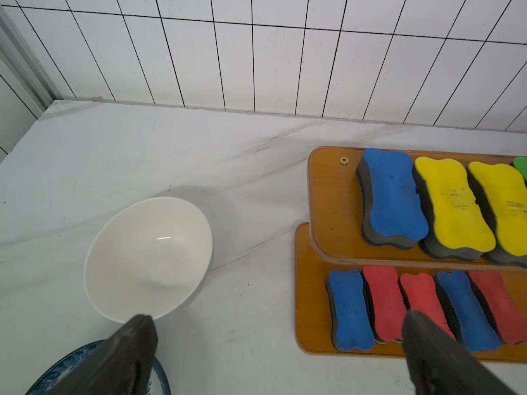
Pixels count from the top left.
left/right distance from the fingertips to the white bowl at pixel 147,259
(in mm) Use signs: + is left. 142
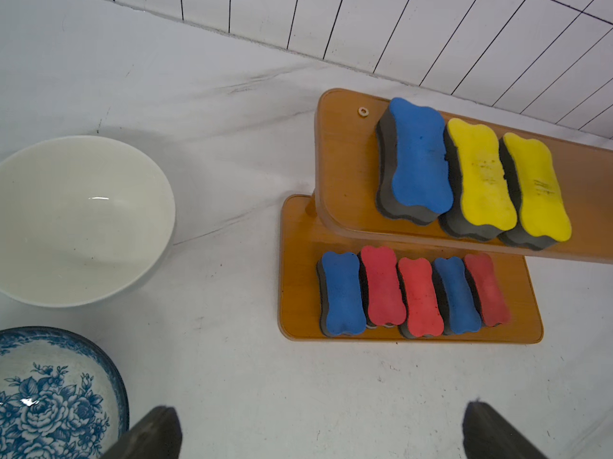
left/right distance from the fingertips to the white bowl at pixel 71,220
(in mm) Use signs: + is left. 197
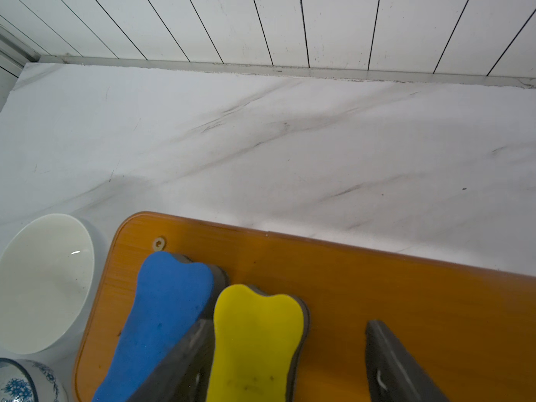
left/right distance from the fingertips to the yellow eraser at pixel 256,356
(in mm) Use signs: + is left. 13
